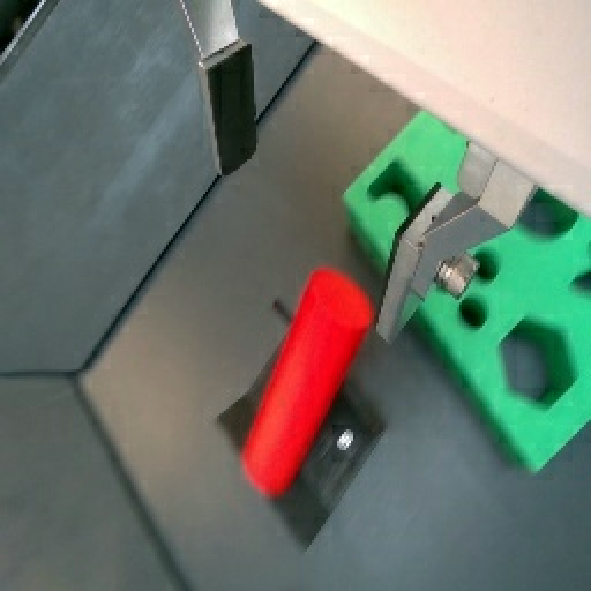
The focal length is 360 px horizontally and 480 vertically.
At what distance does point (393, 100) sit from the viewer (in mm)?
403

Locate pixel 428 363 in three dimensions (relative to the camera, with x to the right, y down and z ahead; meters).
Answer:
(0.132, 0.049, 0.341)

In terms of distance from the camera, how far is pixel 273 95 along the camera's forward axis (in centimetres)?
43.7

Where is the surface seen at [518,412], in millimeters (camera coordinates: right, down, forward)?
(175, 67, 272)

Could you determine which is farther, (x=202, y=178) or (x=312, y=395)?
(x=202, y=178)

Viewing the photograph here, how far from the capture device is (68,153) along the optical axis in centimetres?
38.7

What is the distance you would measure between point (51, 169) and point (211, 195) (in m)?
0.171

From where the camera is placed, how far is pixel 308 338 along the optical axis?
25.1 centimetres

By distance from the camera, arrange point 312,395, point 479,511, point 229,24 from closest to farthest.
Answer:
point 229,24 < point 312,395 < point 479,511

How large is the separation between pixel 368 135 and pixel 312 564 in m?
0.337

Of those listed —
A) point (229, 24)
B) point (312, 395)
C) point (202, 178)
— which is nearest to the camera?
point (229, 24)

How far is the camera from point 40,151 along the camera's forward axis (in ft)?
1.245

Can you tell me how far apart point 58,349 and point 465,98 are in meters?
0.472

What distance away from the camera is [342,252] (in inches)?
15.12

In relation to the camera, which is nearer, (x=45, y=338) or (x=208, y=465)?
(x=208, y=465)

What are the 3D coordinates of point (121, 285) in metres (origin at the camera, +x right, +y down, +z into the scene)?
(-0.199, -0.009, 0.427)

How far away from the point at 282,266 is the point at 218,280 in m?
0.077

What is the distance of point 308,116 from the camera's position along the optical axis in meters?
0.427

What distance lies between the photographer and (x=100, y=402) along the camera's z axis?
1.392 ft

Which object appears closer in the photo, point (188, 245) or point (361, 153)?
point (361, 153)

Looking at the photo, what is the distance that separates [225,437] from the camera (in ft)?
1.240

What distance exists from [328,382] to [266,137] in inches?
10.45

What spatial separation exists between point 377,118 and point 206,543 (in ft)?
1.266
